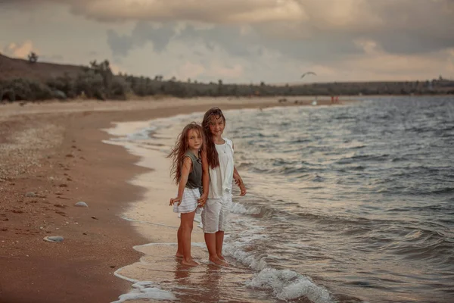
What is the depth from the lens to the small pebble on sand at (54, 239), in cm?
614.1
